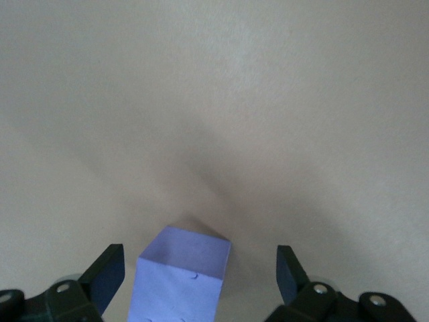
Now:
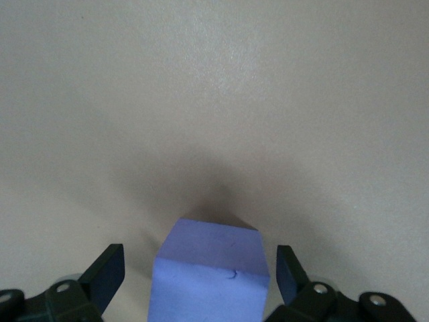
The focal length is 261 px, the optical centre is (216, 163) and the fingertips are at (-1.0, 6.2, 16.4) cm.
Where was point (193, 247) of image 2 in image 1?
[169, 251]
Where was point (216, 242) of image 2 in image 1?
[190, 248]
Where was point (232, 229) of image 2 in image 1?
[207, 239]
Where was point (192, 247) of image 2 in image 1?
[168, 251]
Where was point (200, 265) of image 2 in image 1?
[171, 266]
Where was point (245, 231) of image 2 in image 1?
[217, 241]
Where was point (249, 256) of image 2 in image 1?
[212, 261]
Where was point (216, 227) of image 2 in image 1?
[195, 235]
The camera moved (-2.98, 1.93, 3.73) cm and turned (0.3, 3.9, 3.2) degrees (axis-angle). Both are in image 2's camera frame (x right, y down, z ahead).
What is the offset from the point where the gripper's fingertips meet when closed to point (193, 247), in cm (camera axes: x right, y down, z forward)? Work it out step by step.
Same point in image 1: (169, 251)
Lens distortion: small
Without the rotation = (169, 251) rotated by (-0.3, -3.9, -3.2) degrees = (155, 257)
Shift in x = 155 − 193 = -38 px
Pixels from centre = 155 − 216 = -61 px
Depth = (focal length × move right − pixels from centre × move ahead) / shift = (261 × (-2.98) − (-61) × 3.73) / (-38) = (-777.78 − (-227.53)) / (-38) = -550.25 / (-38) = 14.5 cm
Right of the camera = (x − centre x) × depth / focal length = (193 − 216) × 14.5 / 261 = -1.3 cm
Down from the camera = (y − centre y) × depth / focal length = (247 − 163) × 14.5 / 261 = 4.7 cm
Offset = (right, down, depth) − fingertips = (-1.3, 4.7, 14.5) − (-1.0, 6.2, 16.4) = (-0.3, -1.5, -1.9) cm
Between the fingers? maybe
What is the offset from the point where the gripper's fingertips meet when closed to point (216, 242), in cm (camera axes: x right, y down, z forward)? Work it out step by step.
Same point in image 1: (190, 248)
Lens distortion: small
Without the rotation = (190, 248) rotated by (-0.3, -3.9, -3.2) degrees = (177, 252)
Shift in x = 177 − 216 = -39 px
Pixels from centre = 177 − 216 = -39 px
Depth = (focal length × move right − pixels from centre × move ahead) / shift = (261 × (-2.98) − (-39) × 3.73) / (-39) = (-777.78 − (-145.47)) / (-39) = -632.31 / (-39) = 16.2 cm
Right of the camera = (x − centre x) × depth / focal length = (216 − 216) × 16.2 / 261 = 0.0 cm
Down from the camera = (y − centre y) × depth / focal length = (242 − 163) × 16.2 / 261 = 4.9 cm
Offset = (right, down, depth) − fingertips = (0.0, 4.9, 16.2) − (-1.0, 6.2, 16.4) = (1.0, -1.3, -0.2) cm
Between the fingers? maybe
